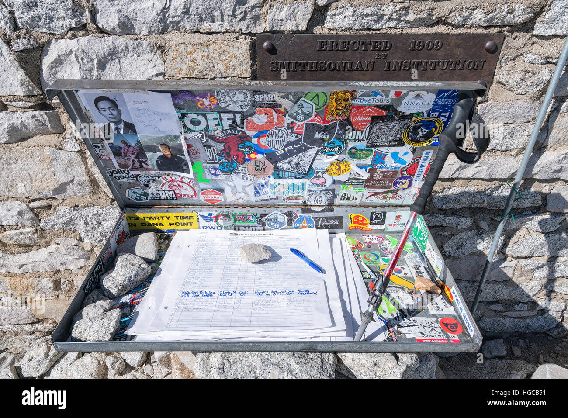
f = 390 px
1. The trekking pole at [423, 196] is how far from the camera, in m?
0.831 meters
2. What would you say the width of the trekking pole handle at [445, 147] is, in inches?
1.4 inches
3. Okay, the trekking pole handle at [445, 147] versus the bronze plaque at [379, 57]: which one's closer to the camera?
The trekking pole handle
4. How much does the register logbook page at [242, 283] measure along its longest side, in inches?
18.8 inches
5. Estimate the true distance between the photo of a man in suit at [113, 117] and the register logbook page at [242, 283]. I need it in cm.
49.7 centimeters
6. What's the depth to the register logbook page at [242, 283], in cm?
94.8 centimeters
